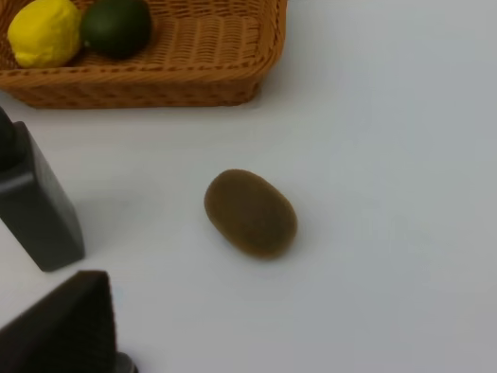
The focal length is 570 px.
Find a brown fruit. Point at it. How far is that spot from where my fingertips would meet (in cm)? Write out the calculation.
Where the fingertips would meet: at (313, 296), depth ≈ 12.0 cm
Brown fruit: at (251, 212), depth ≈ 42.6 cm
Ahead = object depth - fingertip depth = 42.6 - 12.0 = 30.6 cm
Right of the fingertips ≈ -3.5 cm
Down from the fingertips ≈ 1.6 cm
Distance = √(ahead² + right² + down²) = √(30.6² + (-3.5)² + 1.6²) = 30.8 cm
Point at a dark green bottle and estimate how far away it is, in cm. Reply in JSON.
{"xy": [28, 199], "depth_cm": 38.2}
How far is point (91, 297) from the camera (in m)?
0.11
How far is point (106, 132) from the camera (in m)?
0.55
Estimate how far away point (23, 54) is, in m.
0.56
